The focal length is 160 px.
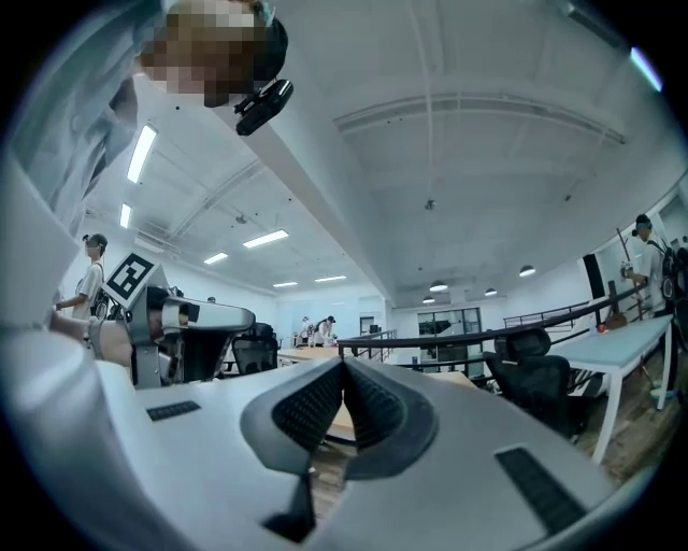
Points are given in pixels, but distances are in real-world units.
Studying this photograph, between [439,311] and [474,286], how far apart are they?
184.6 centimetres

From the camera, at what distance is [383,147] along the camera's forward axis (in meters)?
2.03

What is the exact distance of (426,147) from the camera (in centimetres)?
193.5

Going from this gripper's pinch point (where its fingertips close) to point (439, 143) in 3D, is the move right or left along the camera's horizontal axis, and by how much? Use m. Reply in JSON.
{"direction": "right", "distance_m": 1.403}

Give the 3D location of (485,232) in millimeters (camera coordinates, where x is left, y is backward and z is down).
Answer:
(-3781, -3529, -1162)

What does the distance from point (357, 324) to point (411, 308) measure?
7.637 feet

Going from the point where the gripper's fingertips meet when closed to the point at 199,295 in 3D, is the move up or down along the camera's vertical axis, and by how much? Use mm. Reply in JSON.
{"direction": "down", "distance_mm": 593}

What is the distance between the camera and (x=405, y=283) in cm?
631.2

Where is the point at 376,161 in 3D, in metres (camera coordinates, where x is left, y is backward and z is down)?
(-0.483, -2.263, -1.831)

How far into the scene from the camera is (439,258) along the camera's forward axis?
4881mm

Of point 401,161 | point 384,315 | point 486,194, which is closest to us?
point 401,161

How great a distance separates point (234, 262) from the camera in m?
5.26

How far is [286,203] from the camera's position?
3109 mm

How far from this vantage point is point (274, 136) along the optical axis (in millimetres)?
746

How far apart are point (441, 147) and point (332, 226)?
2.17 metres

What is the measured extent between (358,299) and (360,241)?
3.96 metres

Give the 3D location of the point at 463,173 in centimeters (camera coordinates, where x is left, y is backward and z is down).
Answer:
(-209.3, -222.4, -182.0)

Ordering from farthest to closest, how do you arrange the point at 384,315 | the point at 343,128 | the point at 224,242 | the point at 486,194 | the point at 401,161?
the point at 384,315 > the point at 224,242 > the point at 486,194 > the point at 401,161 > the point at 343,128

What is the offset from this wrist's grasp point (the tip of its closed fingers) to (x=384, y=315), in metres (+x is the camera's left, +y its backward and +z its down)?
(-1.340, -5.443, 1.379)

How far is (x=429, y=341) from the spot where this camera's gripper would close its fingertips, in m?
1.42

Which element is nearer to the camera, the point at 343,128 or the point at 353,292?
the point at 343,128

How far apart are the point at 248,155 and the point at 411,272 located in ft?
18.48

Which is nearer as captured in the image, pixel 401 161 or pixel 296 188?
pixel 296 188

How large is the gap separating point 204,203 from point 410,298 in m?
7.04

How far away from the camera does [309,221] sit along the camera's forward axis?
369.4 centimetres

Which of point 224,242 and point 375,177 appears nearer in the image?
point 375,177

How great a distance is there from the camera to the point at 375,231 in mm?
3247
